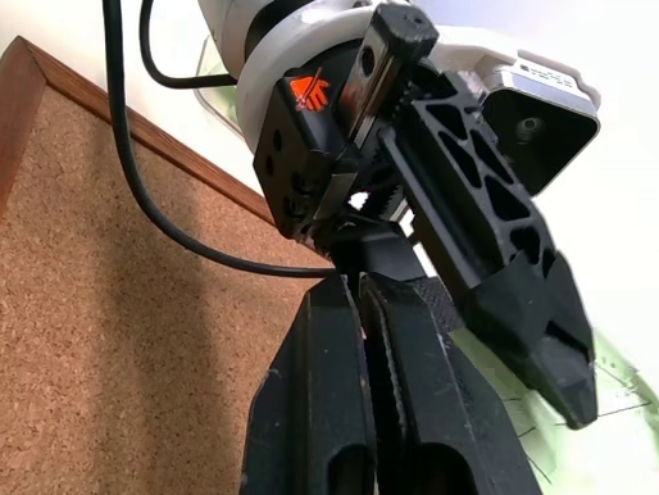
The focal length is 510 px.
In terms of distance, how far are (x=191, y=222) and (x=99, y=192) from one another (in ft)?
0.178

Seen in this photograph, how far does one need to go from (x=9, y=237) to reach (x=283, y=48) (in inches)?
4.92

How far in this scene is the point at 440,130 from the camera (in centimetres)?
10.9

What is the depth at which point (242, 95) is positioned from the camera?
0.472ft

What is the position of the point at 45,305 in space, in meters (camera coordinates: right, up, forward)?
(-0.104, -0.021, 0.178)

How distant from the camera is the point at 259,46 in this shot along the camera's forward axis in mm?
138

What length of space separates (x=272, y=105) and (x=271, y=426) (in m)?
0.089

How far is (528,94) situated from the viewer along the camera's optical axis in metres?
0.139

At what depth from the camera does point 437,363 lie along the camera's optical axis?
6.9 cm

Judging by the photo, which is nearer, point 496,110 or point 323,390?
point 323,390

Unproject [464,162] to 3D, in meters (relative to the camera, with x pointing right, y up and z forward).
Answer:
(0.029, 0.018, 0.109)

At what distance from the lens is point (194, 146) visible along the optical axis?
30.7cm

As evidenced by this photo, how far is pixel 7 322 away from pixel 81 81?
0.134m

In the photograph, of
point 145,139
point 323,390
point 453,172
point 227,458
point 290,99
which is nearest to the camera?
point 323,390

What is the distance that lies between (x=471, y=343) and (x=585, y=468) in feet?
0.115

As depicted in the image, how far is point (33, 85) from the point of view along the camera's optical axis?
0.218m

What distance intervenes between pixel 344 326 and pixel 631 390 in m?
0.083

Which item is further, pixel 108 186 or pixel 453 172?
pixel 108 186

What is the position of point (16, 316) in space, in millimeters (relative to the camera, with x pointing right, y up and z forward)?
(-108, -24, 167)

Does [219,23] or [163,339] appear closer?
[219,23]

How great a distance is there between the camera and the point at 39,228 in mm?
189

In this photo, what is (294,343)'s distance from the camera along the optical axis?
0.076 m

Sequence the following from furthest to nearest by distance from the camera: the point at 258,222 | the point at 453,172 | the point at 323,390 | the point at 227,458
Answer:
the point at 258,222, the point at 227,458, the point at 453,172, the point at 323,390
